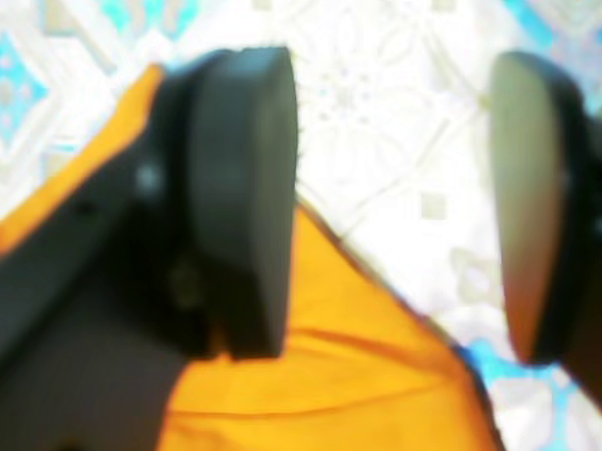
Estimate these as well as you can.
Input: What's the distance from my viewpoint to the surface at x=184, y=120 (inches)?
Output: Looks like 3.4 in.
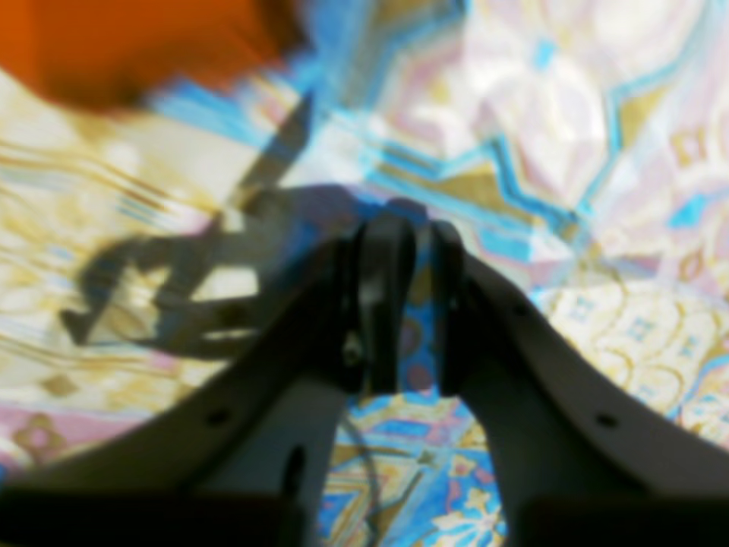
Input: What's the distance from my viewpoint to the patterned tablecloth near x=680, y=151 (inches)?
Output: Looks like 4.5 in.
